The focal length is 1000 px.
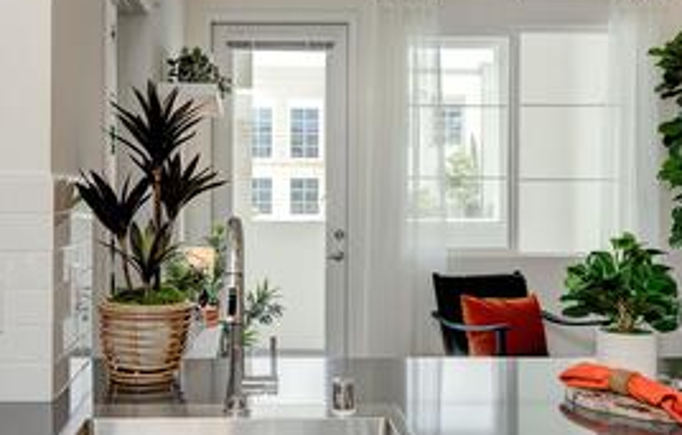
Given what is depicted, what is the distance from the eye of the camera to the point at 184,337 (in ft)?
6.25

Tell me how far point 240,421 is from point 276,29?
4404mm

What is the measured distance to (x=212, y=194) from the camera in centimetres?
561

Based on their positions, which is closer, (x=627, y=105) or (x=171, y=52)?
(x=171, y=52)

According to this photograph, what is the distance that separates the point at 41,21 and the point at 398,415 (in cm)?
92

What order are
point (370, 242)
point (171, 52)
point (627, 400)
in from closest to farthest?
point (627, 400) < point (171, 52) < point (370, 242)

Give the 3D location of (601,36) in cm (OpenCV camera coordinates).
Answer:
(152, -105, 604)

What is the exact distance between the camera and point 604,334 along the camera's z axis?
1994mm

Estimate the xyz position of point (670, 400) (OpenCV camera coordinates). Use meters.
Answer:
(0.51, 0.29, 1.59)

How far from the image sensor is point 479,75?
5936 millimetres

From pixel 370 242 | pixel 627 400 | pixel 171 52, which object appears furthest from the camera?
pixel 370 242

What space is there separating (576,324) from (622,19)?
6.37 ft

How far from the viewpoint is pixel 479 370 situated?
6.85ft

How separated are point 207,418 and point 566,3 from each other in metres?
4.88

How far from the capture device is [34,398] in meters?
1.71

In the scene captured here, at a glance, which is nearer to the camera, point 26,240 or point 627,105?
point 26,240

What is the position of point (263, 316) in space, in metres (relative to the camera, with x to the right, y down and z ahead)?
(-0.40, 0.50, 4.98)

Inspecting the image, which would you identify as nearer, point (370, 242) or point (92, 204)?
point (92, 204)

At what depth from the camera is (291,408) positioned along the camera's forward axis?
1.70m

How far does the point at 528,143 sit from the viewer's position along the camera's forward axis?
19.6 ft

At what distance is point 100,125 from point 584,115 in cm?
413

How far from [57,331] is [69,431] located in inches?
11.7

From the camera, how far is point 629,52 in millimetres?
5914
